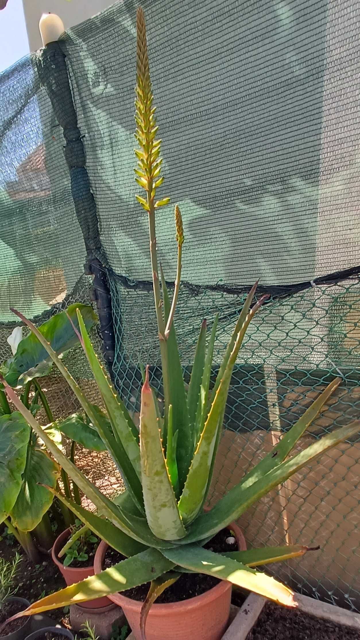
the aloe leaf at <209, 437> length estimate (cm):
45
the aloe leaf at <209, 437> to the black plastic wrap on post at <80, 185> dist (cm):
84
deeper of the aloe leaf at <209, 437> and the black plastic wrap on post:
black plastic wrap on post
